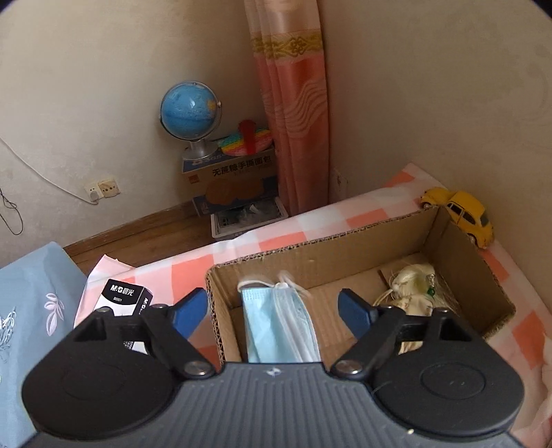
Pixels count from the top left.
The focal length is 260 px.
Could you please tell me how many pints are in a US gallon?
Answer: There are eight US pints in one US gallon.
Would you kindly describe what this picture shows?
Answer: A black gripper is positioned over an open cardboard box holding a light blue face mask and a tan item with pale straps, with a yellow toy car on the box's corner and a small globe in the background.
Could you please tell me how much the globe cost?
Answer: I'm sorry, but the globe's price can't be told from the photo.
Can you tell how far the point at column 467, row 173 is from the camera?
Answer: Around 28.0 centimetres.
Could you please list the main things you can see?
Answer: Open cardboard box, blue face mask, toy car, globe, curtain, power outlet, black gripper
